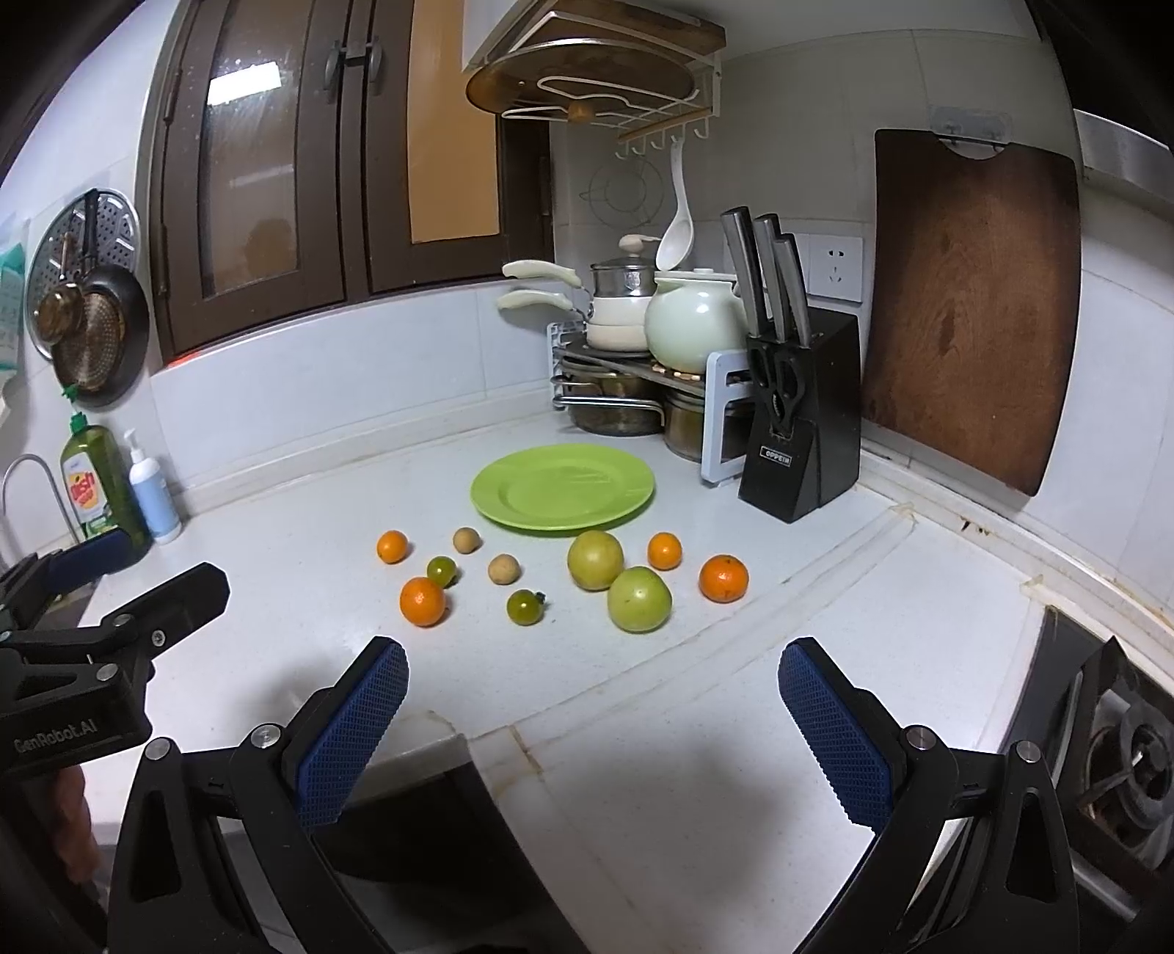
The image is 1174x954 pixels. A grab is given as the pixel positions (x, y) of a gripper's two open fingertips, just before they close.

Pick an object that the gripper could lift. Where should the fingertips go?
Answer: [[596, 603], [681, 620]]

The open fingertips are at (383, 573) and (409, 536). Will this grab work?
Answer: Yes

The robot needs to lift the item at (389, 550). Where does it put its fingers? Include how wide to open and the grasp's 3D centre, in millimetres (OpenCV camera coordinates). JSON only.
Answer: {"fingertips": [[374, 567], [418, 546]], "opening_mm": 53, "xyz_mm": [-202, 54, 433]}

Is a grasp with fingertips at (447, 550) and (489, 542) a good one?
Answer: Yes

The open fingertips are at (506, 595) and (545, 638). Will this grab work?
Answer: Yes

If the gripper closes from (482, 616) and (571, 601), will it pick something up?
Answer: Yes

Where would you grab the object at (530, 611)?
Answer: [[487, 630], [567, 600]]

